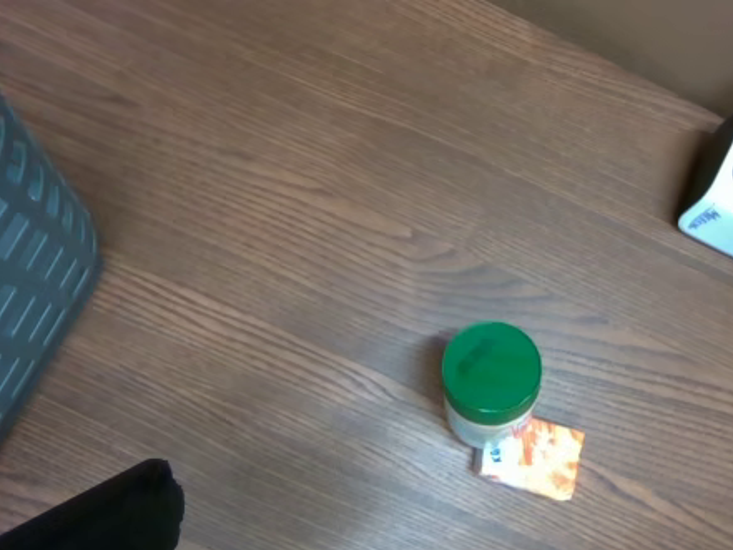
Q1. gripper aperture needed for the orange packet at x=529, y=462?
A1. approximately 2.7 in

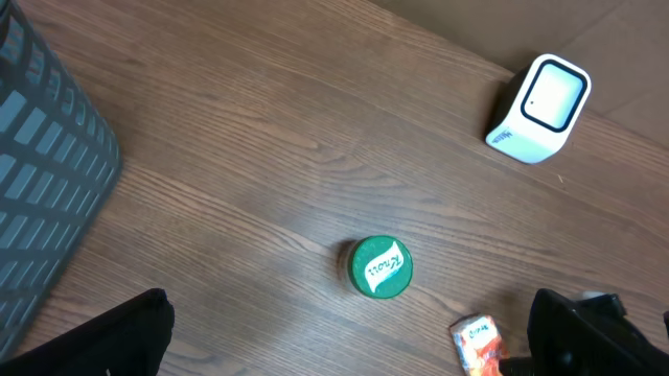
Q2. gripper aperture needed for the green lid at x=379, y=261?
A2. approximately 2.6 in

